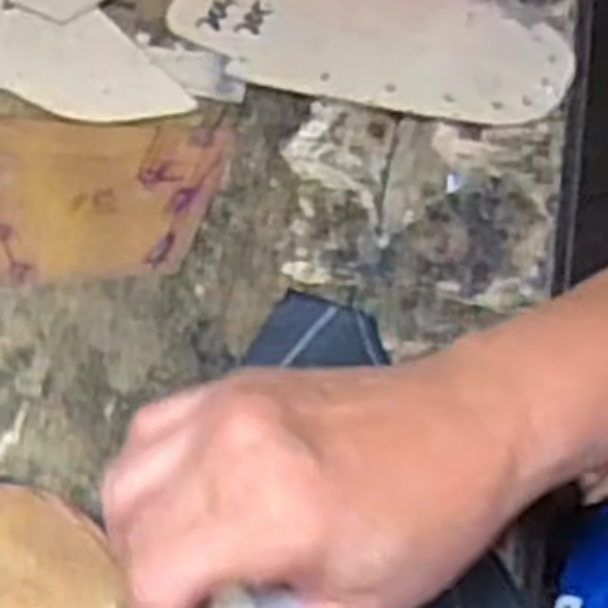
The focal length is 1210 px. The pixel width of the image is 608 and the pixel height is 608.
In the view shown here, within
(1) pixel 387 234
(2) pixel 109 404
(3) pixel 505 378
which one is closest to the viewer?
(3) pixel 505 378

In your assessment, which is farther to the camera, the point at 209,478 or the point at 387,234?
the point at 387,234

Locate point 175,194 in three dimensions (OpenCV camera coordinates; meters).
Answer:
(-0.048, -0.041, 0.450)

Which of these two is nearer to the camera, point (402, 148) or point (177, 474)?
point (177, 474)

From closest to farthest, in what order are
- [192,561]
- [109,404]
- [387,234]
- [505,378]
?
[192,561] < [505,378] < [109,404] < [387,234]

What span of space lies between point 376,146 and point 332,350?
102 mm

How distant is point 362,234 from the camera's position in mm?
444

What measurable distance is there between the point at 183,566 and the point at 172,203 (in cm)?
19.1

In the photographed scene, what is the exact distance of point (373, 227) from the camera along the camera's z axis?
0.45 metres

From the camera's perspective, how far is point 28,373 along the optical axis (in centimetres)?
40.7

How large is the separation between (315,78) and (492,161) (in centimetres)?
7.7

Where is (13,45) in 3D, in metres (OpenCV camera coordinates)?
(-0.120, -0.107, 0.491)

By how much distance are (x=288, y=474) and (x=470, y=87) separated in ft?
0.79

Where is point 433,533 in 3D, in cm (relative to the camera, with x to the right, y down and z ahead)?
(3.2, 5.7, 30.3)

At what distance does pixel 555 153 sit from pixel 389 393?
0.601 ft

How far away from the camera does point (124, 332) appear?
417 mm

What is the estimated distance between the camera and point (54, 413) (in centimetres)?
40.0

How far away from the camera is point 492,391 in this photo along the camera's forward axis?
325 mm

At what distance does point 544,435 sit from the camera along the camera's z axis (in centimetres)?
32.1

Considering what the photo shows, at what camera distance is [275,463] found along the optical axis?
28.7 centimetres

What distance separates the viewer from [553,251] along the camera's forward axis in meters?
0.44

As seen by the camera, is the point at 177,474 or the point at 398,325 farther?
the point at 398,325

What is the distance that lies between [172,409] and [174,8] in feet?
0.75
